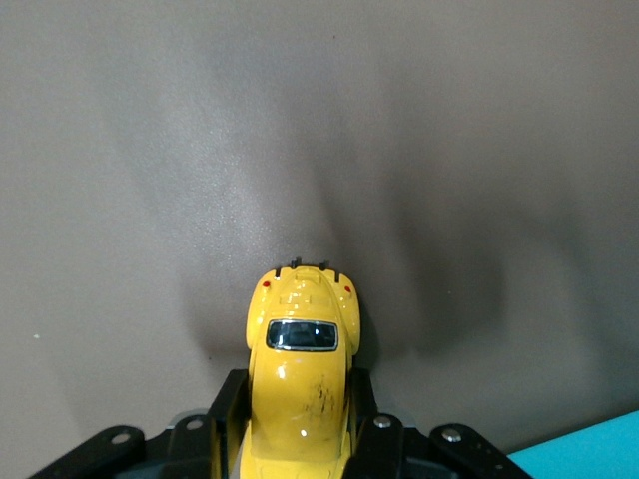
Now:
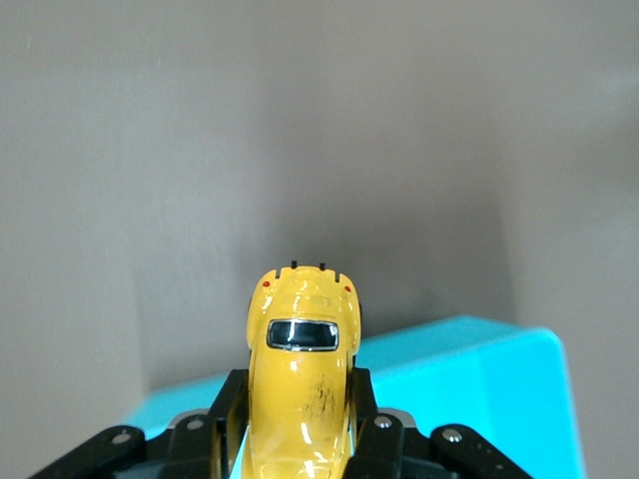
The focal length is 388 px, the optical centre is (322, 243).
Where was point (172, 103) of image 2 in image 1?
[42, 57]
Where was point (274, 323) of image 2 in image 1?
moved
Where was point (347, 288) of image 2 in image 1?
moved
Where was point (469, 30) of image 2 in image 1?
out of view
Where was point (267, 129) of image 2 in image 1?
[243, 71]
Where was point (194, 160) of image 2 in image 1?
[113, 168]
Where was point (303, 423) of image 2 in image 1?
moved
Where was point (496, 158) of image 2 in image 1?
out of view
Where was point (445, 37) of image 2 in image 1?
out of view
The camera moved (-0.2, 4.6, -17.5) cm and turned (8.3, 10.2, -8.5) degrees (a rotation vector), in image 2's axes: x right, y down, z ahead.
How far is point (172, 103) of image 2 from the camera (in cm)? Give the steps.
Same point in image 1: (42, 57)
Lens distortion: small
With the camera's turn undone = (42, 57) rotated by (-8.3, -10.2, 8.5) degrees = (-22, 53)
Disparity in x = -22 - 172 = -194 px
Pixels from centre = -22 - 322 = -344 px
Depth = (focal length × move right - pixels from centre × move ahead) / disparity = (388 × (-0.2) - (-344) × (-17.5)) / (-194) = (-77.6 - 6020) / (-194) = -6097.6 / (-194) = 31.4 cm
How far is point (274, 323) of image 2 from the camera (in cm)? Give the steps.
Same point in image 1: it moved, so can't triangulate
Depth by eye ≈ 14.0 cm
